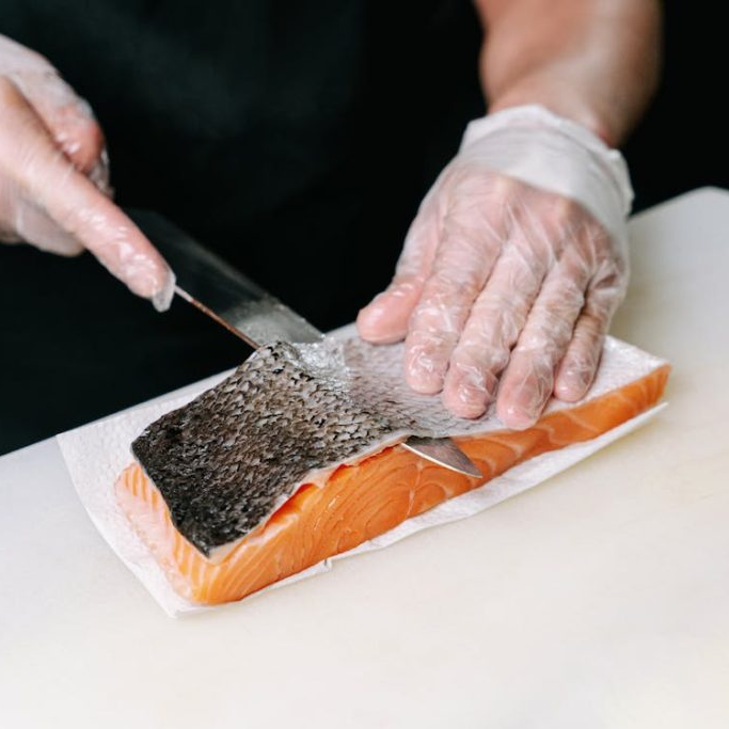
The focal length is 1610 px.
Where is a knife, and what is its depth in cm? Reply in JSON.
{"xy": [256, 315], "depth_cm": 68.9}
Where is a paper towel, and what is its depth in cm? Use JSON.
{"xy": [117, 436], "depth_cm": 67.0}
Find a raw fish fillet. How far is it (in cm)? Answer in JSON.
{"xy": [315, 462], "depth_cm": 61.2}
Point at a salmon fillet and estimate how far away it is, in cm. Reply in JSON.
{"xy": [359, 501], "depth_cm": 62.8}
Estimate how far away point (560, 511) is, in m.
0.655
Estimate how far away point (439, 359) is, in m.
0.669
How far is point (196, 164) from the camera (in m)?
0.800
